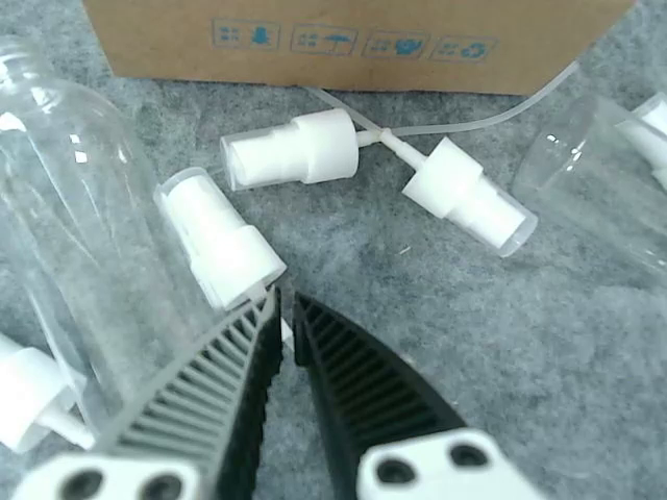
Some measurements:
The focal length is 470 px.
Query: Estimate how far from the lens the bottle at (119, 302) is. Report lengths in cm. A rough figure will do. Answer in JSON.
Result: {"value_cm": 14}
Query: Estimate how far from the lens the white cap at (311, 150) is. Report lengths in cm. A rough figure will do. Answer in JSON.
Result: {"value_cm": 14}
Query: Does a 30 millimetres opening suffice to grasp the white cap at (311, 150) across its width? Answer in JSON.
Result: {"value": true}
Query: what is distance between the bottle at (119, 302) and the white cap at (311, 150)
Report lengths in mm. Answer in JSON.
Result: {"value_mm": 72}
